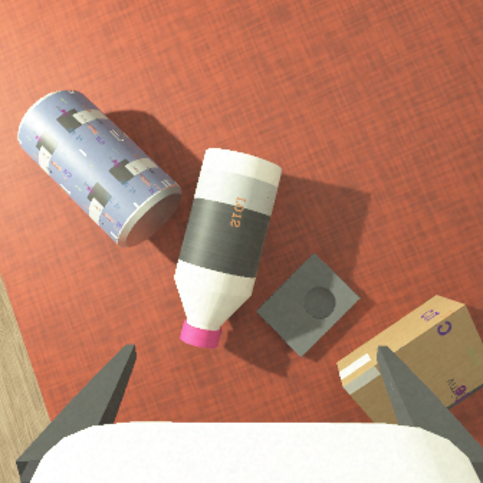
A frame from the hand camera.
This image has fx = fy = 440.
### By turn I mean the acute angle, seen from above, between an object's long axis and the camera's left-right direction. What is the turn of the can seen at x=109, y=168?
44 degrees

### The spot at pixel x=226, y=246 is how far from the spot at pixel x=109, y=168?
4.0 inches

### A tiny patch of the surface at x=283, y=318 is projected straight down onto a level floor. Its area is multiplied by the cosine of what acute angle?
0 degrees

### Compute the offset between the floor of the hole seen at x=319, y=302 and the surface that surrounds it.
0.2 inches

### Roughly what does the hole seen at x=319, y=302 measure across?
1.0 inches

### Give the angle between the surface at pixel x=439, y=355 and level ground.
40 degrees

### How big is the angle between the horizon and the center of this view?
81 degrees

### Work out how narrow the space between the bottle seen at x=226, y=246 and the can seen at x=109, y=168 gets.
0.5 inches

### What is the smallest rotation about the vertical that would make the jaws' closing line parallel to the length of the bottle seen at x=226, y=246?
76 degrees

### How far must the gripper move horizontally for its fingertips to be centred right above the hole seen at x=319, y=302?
1.1 inches

